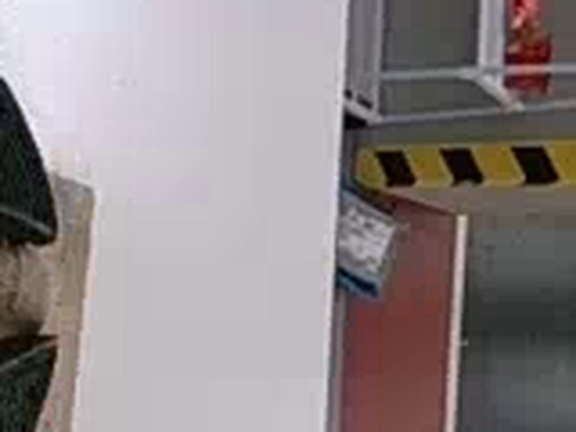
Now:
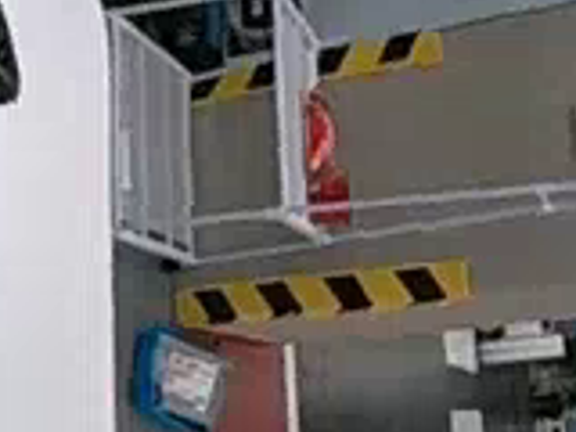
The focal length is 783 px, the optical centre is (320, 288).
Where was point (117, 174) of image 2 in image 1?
hidden
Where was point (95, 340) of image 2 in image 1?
[326, 157]
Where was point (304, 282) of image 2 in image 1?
[489, 150]
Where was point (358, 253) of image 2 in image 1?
[552, 124]
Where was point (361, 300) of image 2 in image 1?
[548, 174]
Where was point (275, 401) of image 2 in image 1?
[442, 271]
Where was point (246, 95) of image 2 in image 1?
out of view
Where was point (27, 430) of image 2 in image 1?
[261, 236]
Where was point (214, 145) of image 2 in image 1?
out of view
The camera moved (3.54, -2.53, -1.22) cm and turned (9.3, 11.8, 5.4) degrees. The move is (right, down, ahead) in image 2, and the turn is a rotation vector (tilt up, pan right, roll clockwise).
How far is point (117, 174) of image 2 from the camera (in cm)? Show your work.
In image 1: hidden, so can't triangulate
Depth by eye ≈ 179.0 cm
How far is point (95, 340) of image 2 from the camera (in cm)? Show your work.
In image 1: (326, 157)
Lens distortion: small
Without the rotation = (326, 157) rotated by (-9.3, -11.8, -5.4) degrees = (157, 292)
Shift in x = 157 - 95 = 62 px
Pixels from centre = 157 - 320 = -163 px
Depth = (focal length × move right - pixels from centre × move ahead) / shift = (783 × 3.54 - (-163) × (-1.22)) / 62 = (2771.82 - 198.86) / 62 = 2572.96 / 62 = 41.5 cm
